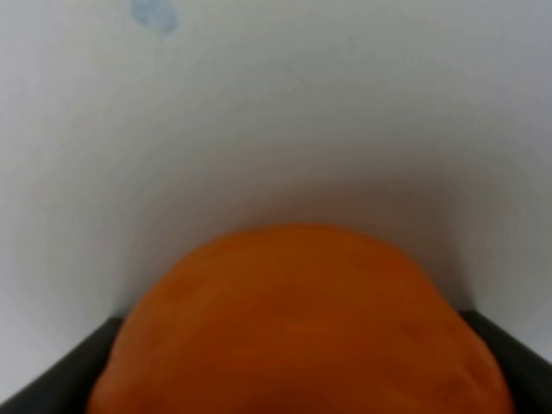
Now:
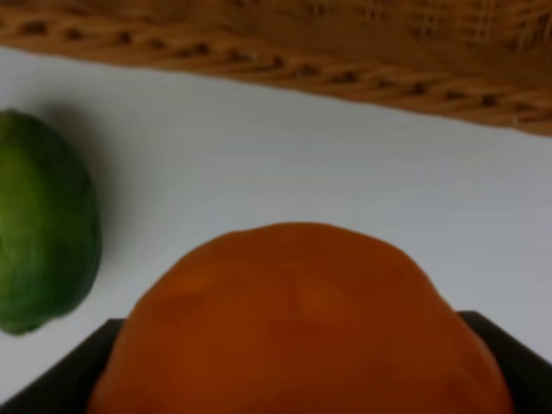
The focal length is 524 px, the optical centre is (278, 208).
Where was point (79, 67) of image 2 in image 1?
out of view
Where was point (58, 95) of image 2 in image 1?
out of view
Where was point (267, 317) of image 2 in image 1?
moved
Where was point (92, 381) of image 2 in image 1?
on the gripper
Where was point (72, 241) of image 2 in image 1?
out of view
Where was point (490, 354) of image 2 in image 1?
on the gripper
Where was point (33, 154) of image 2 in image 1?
out of view
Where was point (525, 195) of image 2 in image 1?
out of view
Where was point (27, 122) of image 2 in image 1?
out of view
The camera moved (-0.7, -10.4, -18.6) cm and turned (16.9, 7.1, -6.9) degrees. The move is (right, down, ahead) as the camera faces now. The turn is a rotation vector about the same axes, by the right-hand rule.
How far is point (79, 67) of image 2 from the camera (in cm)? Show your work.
Match in image 1: out of view, so can't triangulate
Depth ≈ 25.2 cm
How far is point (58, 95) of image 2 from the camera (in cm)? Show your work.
Match in image 1: out of view, so can't triangulate
Depth ≈ 25.3 cm
